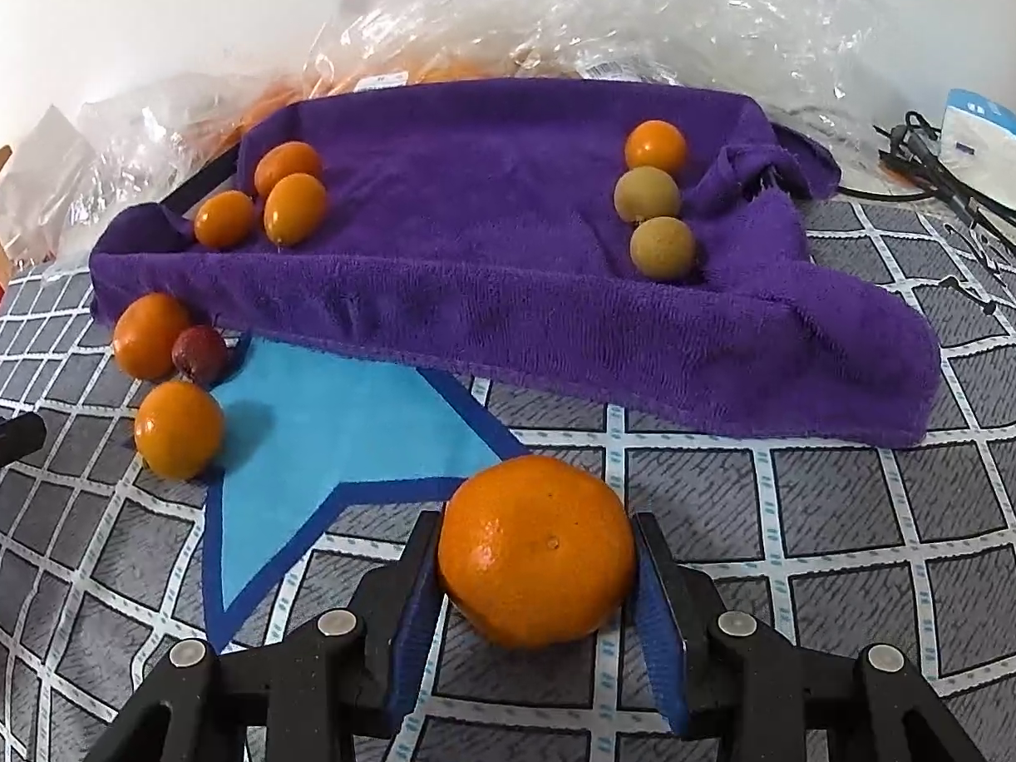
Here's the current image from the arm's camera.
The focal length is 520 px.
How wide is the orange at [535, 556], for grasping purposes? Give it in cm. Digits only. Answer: 3.9
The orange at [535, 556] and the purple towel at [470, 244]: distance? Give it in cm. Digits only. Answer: 15.0
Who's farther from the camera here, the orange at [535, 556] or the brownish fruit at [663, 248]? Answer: brownish fruit
